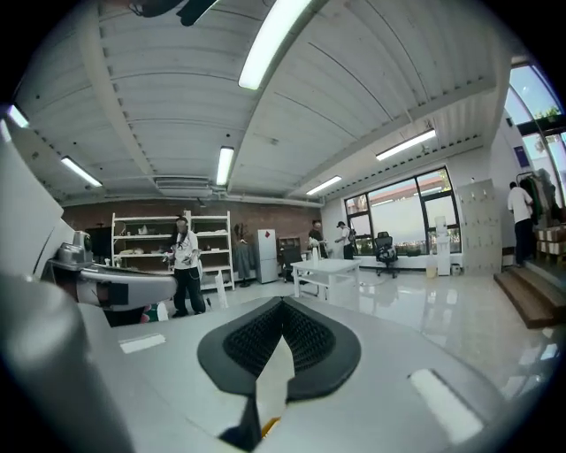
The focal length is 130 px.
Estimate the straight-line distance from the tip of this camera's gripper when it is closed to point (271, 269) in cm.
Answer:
373.1

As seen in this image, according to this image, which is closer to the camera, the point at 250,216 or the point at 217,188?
the point at 217,188

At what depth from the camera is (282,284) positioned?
346.1 cm

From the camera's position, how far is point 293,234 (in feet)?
15.780

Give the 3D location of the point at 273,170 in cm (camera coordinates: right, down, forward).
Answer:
(-22.0, -150.0, 316.7)

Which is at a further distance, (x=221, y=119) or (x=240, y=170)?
(x=240, y=170)

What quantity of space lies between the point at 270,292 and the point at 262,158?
2.952 meters

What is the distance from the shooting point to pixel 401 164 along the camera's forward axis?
2.782 metres

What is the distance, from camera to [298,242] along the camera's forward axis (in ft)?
15.854

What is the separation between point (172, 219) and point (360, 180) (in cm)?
549.5

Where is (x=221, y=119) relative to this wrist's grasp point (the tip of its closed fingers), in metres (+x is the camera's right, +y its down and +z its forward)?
(-0.875, -1.653, 1.406)

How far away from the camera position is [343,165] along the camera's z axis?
10.074ft

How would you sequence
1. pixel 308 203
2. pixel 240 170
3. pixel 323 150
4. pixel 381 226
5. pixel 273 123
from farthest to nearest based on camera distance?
pixel 308 203, pixel 381 226, pixel 240 170, pixel 323 150, pixel 273 123

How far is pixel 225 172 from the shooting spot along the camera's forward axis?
229.9 centimetres

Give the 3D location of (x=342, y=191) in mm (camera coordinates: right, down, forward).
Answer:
(2246, -1451, 4649)

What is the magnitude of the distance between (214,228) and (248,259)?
51.04 inches

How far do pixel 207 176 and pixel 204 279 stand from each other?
8.795 ft

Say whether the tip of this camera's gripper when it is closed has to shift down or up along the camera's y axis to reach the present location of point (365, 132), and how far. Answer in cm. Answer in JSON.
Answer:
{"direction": "up", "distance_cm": 183.3}

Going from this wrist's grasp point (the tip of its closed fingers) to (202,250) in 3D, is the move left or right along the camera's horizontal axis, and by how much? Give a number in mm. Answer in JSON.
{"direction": "left", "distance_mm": 1930}

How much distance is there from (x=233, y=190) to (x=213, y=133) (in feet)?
7.378

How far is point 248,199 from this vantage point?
12.775ft

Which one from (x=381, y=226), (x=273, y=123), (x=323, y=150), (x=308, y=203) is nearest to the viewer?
(x=273, y=123)

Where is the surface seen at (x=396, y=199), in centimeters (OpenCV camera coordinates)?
(341.6, -92.6, 324.4)

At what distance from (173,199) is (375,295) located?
5.243m

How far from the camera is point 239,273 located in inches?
131.55

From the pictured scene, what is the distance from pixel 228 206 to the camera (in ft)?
12.584

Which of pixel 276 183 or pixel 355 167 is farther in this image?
pixel 276 183
